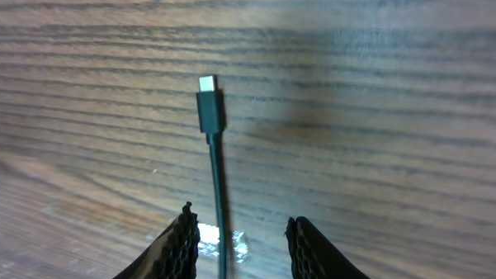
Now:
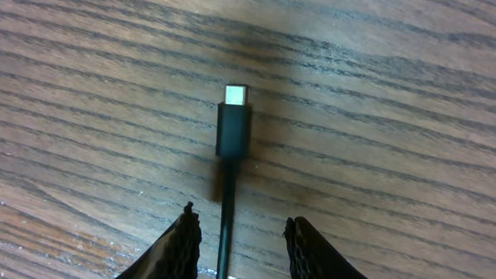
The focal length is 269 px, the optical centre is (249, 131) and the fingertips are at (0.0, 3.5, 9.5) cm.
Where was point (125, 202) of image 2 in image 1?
[145, 179]
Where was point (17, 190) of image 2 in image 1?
[73, 179]
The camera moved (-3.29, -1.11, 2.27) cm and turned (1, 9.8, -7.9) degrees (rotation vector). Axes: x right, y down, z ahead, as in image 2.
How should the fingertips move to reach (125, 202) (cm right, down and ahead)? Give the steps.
Match in image 1: (145, 179)
Lens distortion: small
With the camera's turn undone = (145, 179) rotated by (-1, -9.8, 7.9) degrees = (81, 169)
Shift in x = 81 - 125 = -44 px
Pixels from centre = 81 - 249 = -168 px
Depth = (focal length × move right - pixels from centre × move ahead) / shift = (269 × (-3.29) - (-168) × 2.27) / (-44) = (-885.01 - (-381.36)) / (-44) = -503.65 / (-44) = 11.4 cm
Right of the camera = (x - centre x) × depth / focal length = (125 - 249) × 11.4 / 269 = -5.3 cm
Down from the camera = (y - centre y) × depth / focal length = (202 - 131) × 11.4 / 269 = 3.0 cm
Offset = (right, down, depth) - fingertips = (-5.3, 3.0, 11.4) - (0.0, 3.5, 9.5) = (-5.3, -0.5, 1.9) cm
Between the fingers? no
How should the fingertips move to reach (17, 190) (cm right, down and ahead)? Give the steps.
Match in image 1: (73, 179)
Lens distortion: small
With the camera's turn undone = (73, 179) rotated by (-1, -9.8, 7.9) degrees = (-9, 159)
Shift in y = 159 - 190 = -31 px
Pixels from centre = 159 - 131 = 28 px
Depth = (focal length × move down - pixels from centre × move ahead) / shift = (269 × (-1.11) - 28 × 2.27) / (-31) = (-298.59 - 63.56) / (-31) = -362.15 / (-31) = 11.7 cm
Right of the camera = (x - centre x) × depth / focal length = (17 - 249) × 11.7 / 269 = -10.1 cm
Down from the camera = (y - centre y) × depth / focal length = (190 - 131) × 11.7 / 269 = 2.6 cm
Offset = (right, down, depth) - fingertips = (-10.1, 2.6, 11.7) - (0.0, 3.5, 9.5) = (-10.1, -0.9, 2.2) cm
Between the fingers? no
